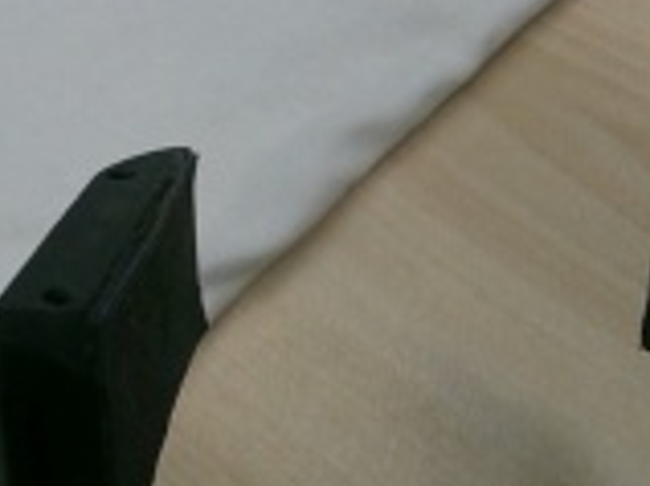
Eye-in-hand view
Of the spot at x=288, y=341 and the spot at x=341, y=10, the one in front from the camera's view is the spot at x=288, y=341.
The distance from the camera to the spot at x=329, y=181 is 16 cm.
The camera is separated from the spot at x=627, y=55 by 17 cm.
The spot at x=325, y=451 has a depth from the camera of 14 cm.
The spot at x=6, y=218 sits 16 cm from the camera.
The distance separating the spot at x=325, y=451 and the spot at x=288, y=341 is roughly 2 cm.
